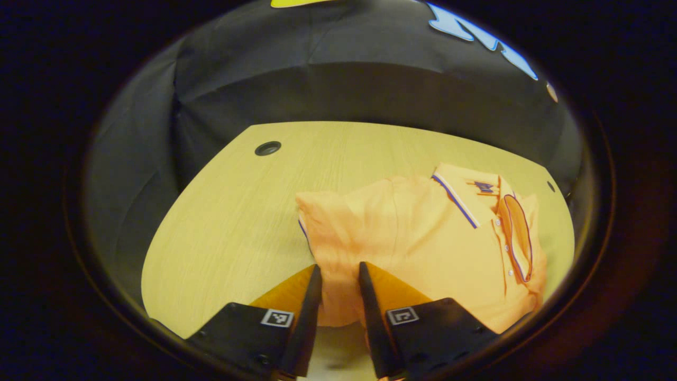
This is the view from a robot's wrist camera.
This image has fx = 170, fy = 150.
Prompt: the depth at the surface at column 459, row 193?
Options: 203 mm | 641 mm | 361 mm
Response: 203 mm

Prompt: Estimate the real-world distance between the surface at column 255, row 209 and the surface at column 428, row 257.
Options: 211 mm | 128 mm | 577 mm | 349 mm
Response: 211 mm

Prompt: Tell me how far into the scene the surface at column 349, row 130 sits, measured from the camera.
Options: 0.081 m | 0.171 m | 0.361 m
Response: 0.361 m

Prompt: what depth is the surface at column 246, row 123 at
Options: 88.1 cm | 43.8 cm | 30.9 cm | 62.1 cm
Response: 43.8 cm

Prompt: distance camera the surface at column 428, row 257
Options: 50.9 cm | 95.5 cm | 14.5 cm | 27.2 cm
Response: 14.5 cm

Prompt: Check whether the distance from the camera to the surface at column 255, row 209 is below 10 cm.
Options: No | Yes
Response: No

